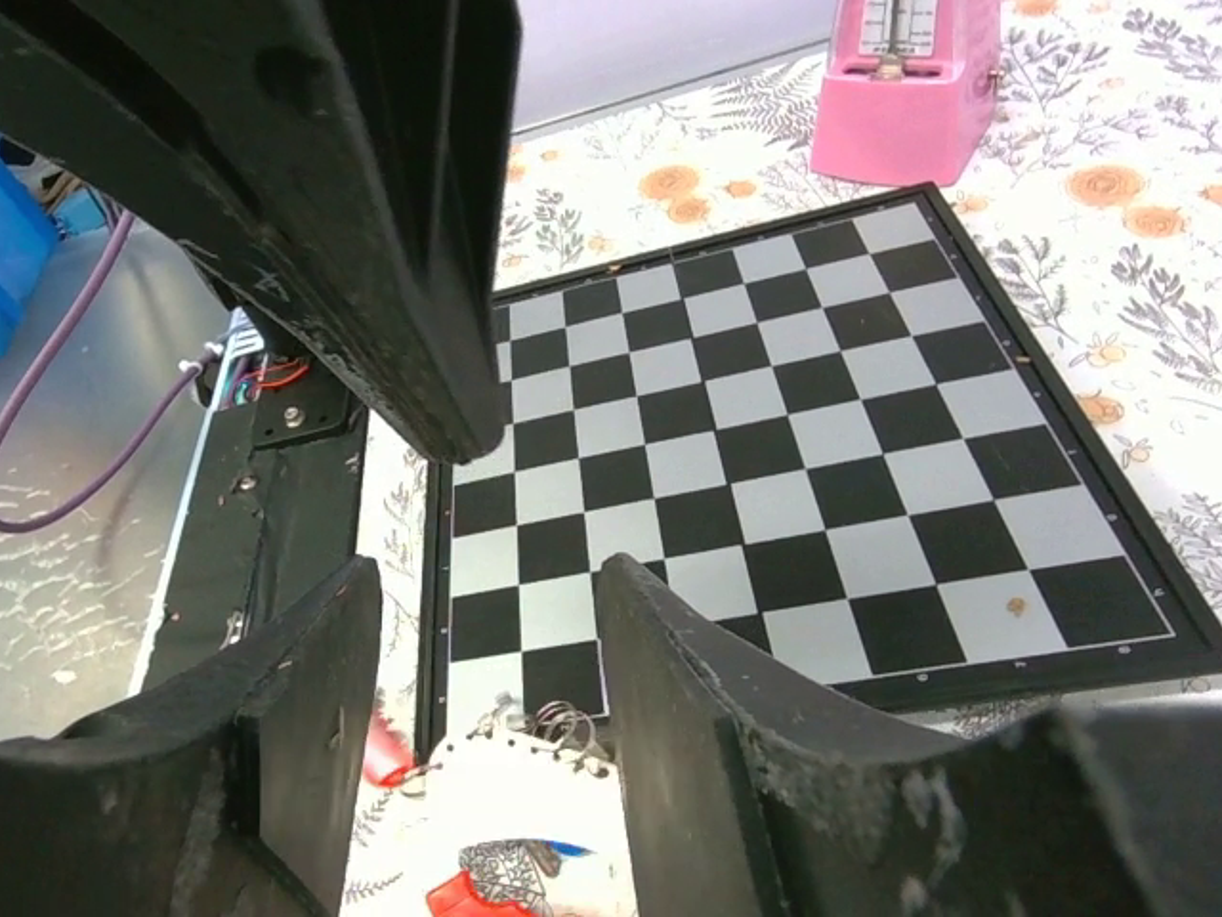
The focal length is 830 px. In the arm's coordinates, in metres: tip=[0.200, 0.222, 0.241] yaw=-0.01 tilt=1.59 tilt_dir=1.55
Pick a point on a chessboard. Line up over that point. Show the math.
Chessboard: at (802, 430)
Where the gripper would land: (664, 884)
Error right in the picture ≈ 0.097 m
Error up in the picture ≈ 0.198 m
Picture right, in the arm's axes = (cos(yaw), sin(yaw)) = (cos(-0.01), sin(-0.01)) = (1.000, -0.010)
Picture up, in the arm's axes = (-sin(yaw), cos(yaw)) = (0.010, 1.000)
Move = error right × picture right + error up × picture up = 0.097 × (1.000, -0.010) + 0.198 × (0.010, 1.000) = (0.099, 0.197) m
Target = tip + move = (0.200, 0.222) + (0.099, 0.197) = (0.299, 0.419) m
Distance to move = √(0.099² + 0.197²) = 0.220 m
Lined up before moving (within 0.02 m)? 0.220 ≥ 0.02, so no
